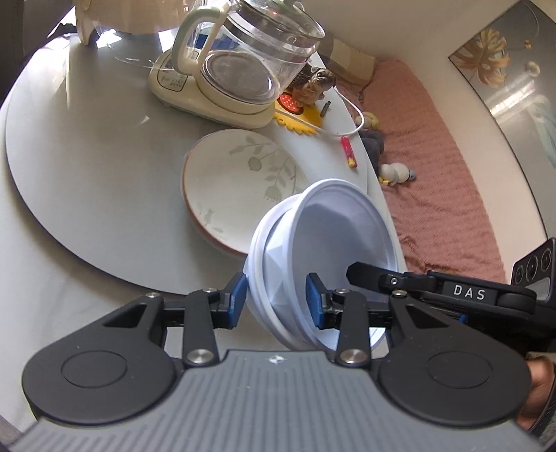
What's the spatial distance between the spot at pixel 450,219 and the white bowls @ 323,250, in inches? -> Roughly 56.8 inches.
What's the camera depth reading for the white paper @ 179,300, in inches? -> I can't see the white paper here.
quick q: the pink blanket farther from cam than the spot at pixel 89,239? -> yes
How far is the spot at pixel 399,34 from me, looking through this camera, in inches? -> Estimated at 55.6 inches.
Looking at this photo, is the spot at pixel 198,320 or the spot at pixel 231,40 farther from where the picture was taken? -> The spot at pixel 231,40 is the more distant one.
